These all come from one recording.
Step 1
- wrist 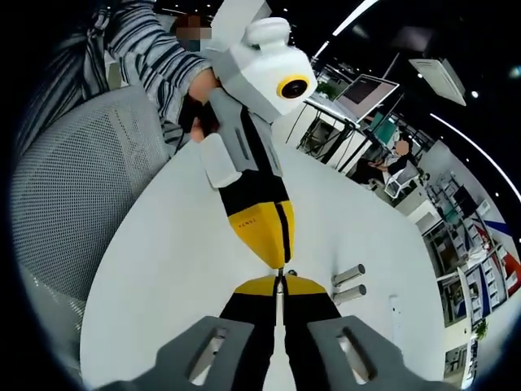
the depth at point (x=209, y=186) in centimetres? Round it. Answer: 30 cm or so.
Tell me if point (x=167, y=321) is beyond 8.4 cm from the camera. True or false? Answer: True
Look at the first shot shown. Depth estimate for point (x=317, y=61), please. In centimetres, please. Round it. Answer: Depth: 329 cm.
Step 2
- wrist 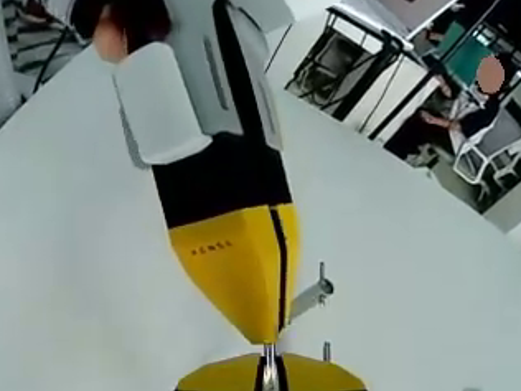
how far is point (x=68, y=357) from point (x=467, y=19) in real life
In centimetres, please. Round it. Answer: Roughly 207 cm.
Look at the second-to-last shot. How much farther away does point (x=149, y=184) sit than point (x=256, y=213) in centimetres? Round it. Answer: By about 14 cm.
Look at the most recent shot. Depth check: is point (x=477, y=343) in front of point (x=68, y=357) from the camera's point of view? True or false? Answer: False
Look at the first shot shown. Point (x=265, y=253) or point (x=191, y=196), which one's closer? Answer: It looks like point (x=265, y=253) is nearer.
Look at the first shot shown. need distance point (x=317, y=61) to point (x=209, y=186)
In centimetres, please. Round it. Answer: roughly 484 cm
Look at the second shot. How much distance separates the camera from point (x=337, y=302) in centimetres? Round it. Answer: That's 32 cm.
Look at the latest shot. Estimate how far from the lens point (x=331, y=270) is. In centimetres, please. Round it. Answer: 35 cm from the camera.
